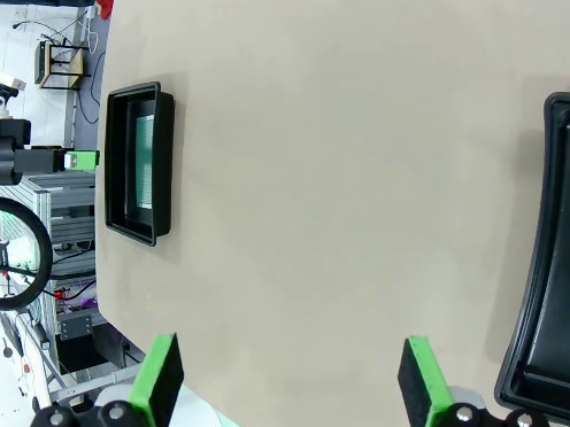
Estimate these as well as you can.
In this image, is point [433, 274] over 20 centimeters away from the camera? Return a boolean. true
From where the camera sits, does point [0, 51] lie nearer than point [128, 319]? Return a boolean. false
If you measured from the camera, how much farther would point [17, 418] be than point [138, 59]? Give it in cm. 219.9 centimeters
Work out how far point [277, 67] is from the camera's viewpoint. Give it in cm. 35.5 centimeters
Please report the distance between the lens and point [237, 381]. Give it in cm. 42.4 centimeters
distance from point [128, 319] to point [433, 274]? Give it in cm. 47.9 centimeters
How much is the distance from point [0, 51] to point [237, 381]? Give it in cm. 306.7 centimeters
